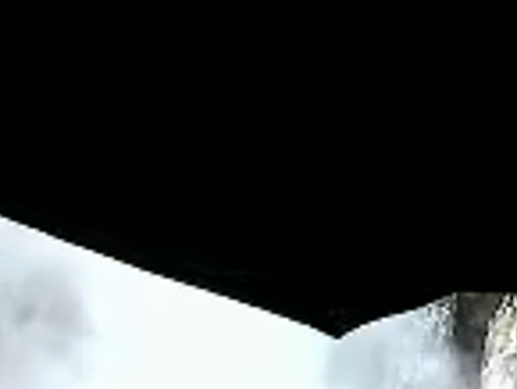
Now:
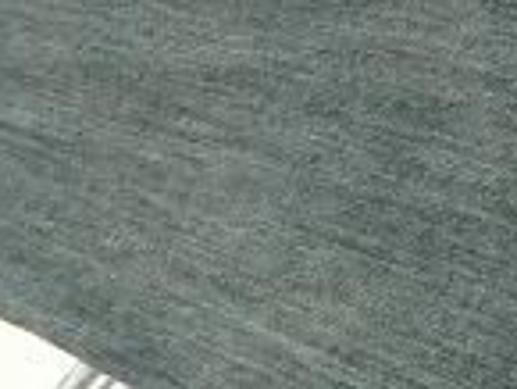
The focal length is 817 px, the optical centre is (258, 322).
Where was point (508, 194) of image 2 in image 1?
out of view
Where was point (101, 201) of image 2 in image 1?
out of view
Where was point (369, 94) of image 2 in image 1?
out of view
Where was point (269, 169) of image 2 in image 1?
out of view
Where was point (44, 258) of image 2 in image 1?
out of view
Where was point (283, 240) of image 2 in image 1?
out of view
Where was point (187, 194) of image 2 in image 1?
out of view
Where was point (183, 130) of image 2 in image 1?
out of view
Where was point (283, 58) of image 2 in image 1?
out of view
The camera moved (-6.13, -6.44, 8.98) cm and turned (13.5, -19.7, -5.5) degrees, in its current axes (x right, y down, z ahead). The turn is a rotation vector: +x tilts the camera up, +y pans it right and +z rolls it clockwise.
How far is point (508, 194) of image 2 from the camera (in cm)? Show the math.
Match in image 1: out of view, so can't triangulate
Depth by eye ~ 34.8 cm
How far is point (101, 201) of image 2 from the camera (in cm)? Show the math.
Match in image 1: out of view, so can't triangulate
Depth by eye ~ 42.5 cm
